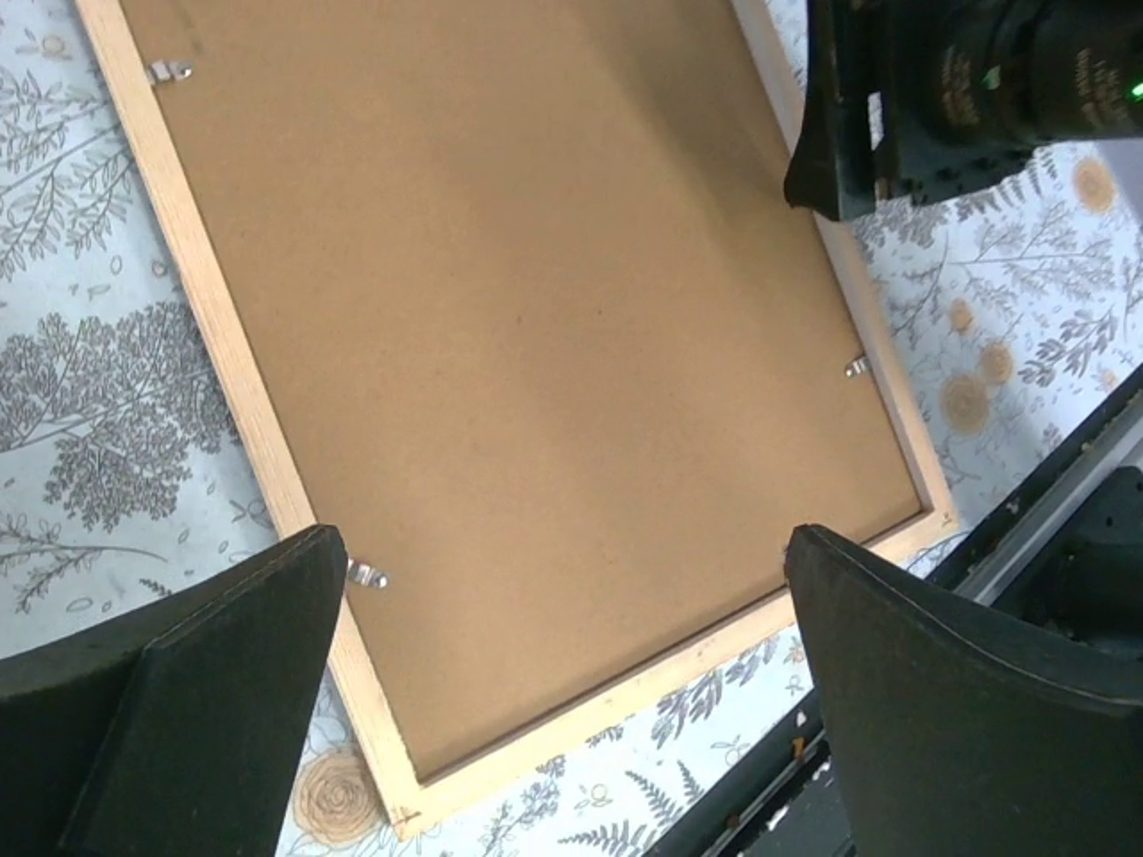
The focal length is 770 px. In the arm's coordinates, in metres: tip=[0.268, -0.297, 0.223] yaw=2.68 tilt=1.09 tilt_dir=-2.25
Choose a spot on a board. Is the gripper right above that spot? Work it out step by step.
Board: at (536, 334)
Going straight down, the gripper lands at: (401, 553)
Gap right in the image ~ 0.061 m
Gap up in the image ~ 0.106 m
Image right, in the arm's axes = (cos(yaw), sin(yaw)) = (cos(2.68), sin(2.68)) = (-0.895, 0.445)
Image up, in the arm's axes = (-sin(yaw), cos(yaw)) = (-0.445, -0.895)
Move = gap right * image right + gap up * image up = 0.061 * (-0.895, 0.445) + 0.106 * (-0.445, -0.895) = (-0.102, -0.068) m
New position = tip + move = (0.268, -0.297) + (-0.102, -0.068) = (0.166, -0.365) m
Length of the move = sqrt((-0.102)**2 + (-0.068)**2) = 0.123 m
Lined up (within 0.02 m)? 0.123 >= 0.02, so no
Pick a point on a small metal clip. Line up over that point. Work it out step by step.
Small metal clip: at (168, 70)
Going straight down, the gripper lands at: (401, 553)
Gap right in the image ~ -0.109 m
Gap up in the image ~ 0.206 m
Image right, in the arm's axes = (cos(yaw), sin(yaw)) = (cos(2.68), sin(2.68)) = (-0.895, 0.445)
Image up, in the arm's axes = (-sin(yaw), cos(yaw)) = (-0.445, -0.895)
Move = gap right * image right + gap up * image up = -0.109 * (-0.895, 0.445) + 0.206 * (-0.445, -0.895) = (0.006, -0.233) m
New position = tip + move = (0.268, -0.297) + (0.006, -0.233) = (0.274, -0.530) m
Length of the move = sqrt(0.006**2 + (-0.233)**2) = 0.233 m
Lined up to begin with (within 0.02 m)? 0.233 >= 0.02, so no
